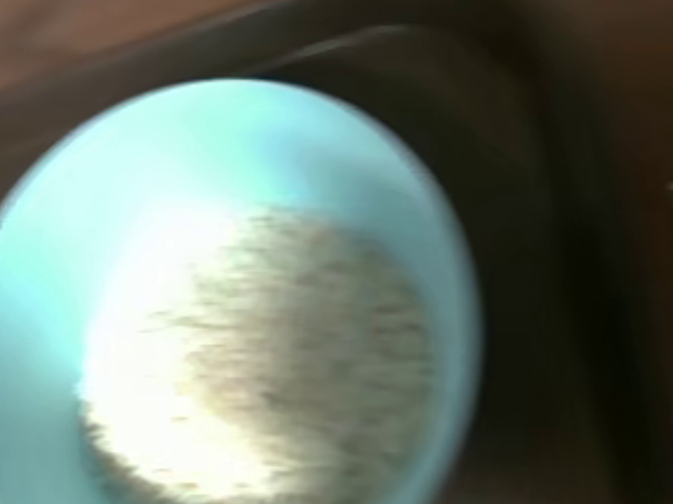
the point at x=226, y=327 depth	8 inches
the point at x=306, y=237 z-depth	8 inches
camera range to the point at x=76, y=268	8 inches
